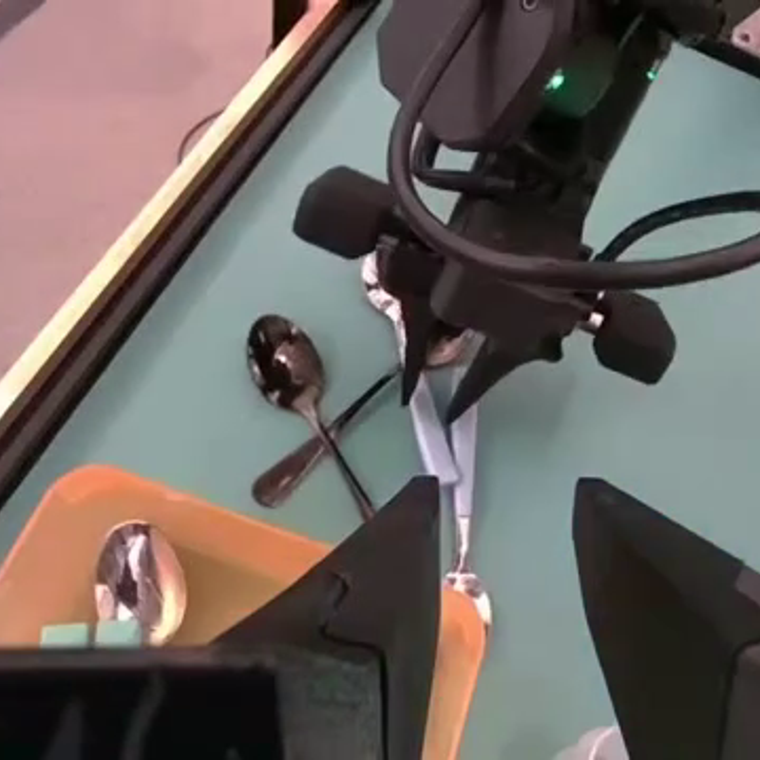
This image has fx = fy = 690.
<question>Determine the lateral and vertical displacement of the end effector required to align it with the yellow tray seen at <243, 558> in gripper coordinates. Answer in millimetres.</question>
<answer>105 mm left and 125 mm down</answer>
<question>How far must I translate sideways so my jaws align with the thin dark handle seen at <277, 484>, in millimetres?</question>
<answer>100 mm left</answer>
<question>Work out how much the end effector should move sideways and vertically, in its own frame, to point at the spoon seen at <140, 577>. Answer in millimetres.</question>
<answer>147 mm left and 127 mm down</answer>
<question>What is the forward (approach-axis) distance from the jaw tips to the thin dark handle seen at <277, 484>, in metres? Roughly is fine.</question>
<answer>0.22 m</answer>
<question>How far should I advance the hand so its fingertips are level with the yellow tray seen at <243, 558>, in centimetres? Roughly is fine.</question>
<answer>17 cm</answer>
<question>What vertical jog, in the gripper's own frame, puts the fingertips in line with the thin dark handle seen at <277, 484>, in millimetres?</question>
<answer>113 mm down</answer>
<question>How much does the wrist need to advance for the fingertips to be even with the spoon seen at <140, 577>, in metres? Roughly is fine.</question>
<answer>0.16 m</answer>
